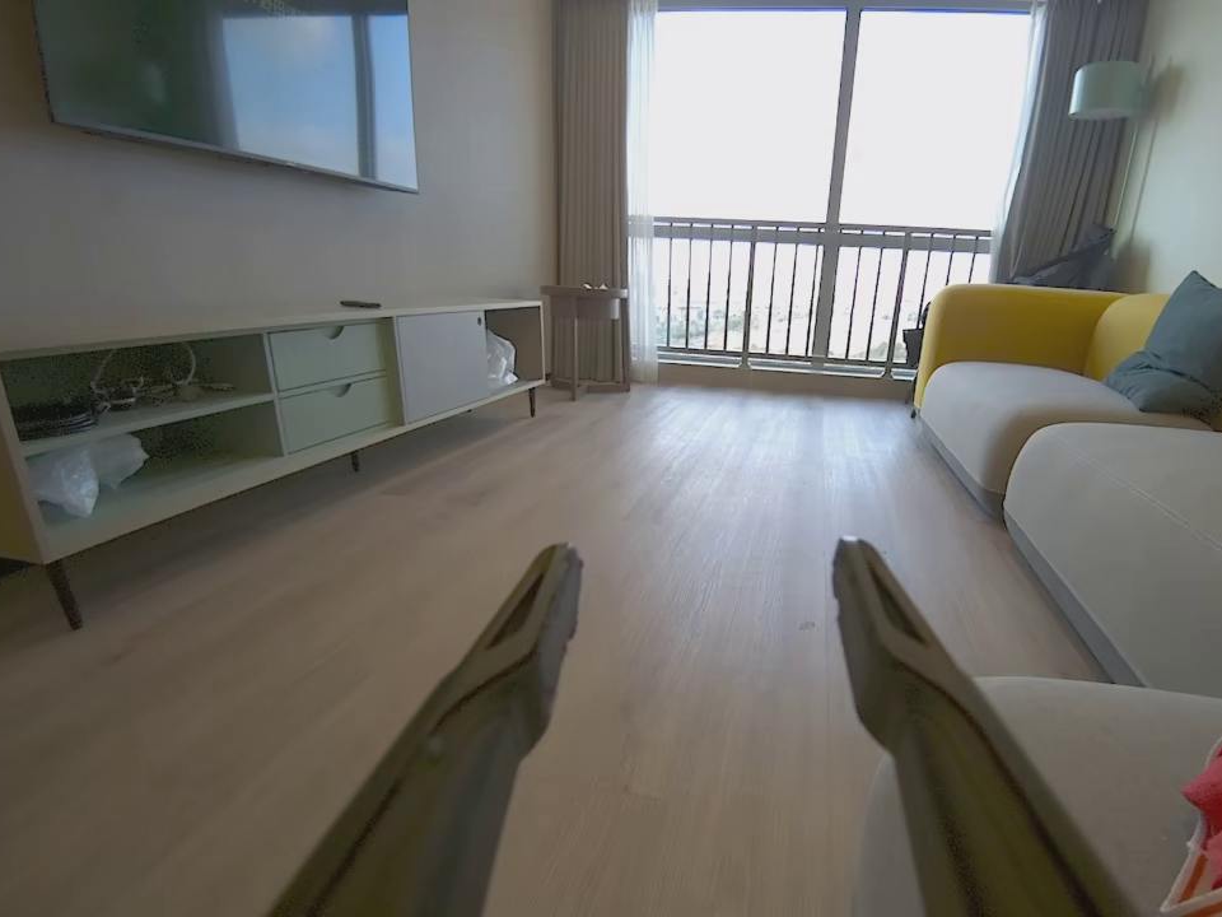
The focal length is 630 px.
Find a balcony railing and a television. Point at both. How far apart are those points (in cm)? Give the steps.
Balcony railing: pixel (783, 291), depth ≈ 371.0 cm
Television: pixel (269, 80), depth ≈ 163.7 cm
Difference in the image plane ≈ 163.8 cm
Depth difference = 371.0 − 163.7 = 207.3 cm
Straight-line distance = √(difference in the image plane² + depth difference²) = √(163.8² + 207.3²) = 264.2 cm
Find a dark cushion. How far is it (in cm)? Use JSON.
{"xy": [1179, 373], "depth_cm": 161.9}
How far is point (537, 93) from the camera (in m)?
3.204
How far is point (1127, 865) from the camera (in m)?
0.311
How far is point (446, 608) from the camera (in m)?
1.209
